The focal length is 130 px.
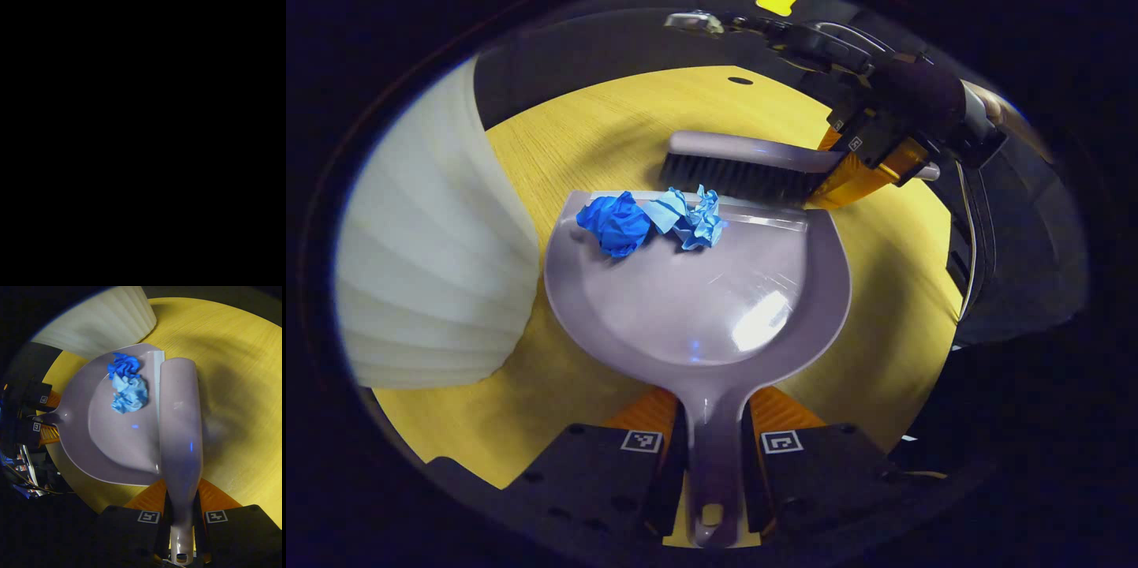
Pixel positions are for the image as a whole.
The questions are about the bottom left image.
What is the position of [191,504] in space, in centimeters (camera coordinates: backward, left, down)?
(-8.8, -4.1, 8.2)

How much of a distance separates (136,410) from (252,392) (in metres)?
0.181

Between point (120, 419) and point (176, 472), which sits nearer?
point (176, 472)

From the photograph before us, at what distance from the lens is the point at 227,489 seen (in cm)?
13.3

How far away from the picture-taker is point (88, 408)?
0.785ft

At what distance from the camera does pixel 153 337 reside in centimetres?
19.9

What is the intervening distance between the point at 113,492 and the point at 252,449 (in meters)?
0.263

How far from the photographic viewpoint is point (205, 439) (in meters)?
0.151

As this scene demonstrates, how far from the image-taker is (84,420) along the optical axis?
0.773 ft

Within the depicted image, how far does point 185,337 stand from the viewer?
170 mm

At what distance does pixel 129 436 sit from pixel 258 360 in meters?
0.269

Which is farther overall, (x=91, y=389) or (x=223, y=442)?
(x=91, y=389)

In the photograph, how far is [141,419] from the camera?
7.47 inches

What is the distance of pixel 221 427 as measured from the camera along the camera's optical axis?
0.142 m

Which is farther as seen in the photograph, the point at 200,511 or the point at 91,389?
the point at 91,389

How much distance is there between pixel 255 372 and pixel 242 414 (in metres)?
0.093

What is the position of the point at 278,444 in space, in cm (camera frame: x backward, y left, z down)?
(-10.0, -20.2, 3.0)
